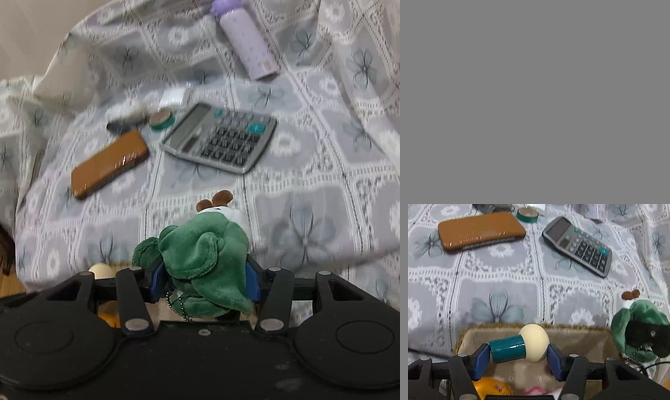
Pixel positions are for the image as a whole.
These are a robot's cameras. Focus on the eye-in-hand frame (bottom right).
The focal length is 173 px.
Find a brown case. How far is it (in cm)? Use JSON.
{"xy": [481, 232], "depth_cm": 25.9}
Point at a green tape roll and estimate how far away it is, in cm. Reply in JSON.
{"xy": [527, 214], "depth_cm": 32.6}
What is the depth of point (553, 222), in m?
0.308
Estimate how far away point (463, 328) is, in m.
0.198
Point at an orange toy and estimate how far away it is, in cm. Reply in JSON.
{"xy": [492, 389], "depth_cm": 17.1}
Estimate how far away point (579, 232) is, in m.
0.328
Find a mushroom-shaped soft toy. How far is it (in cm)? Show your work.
Position in the image: (520, 347)
Endpoints: (493, 360), (548, 336)
Span in the image = sqrt((548 - 493)**2 + (360 - 336)**2) = 60 px
Actual span ~ 4.8 cm
Distance from the camera = focal length * actual span / span in the image = 173 * 4.8 / 60 = 13.8 cm
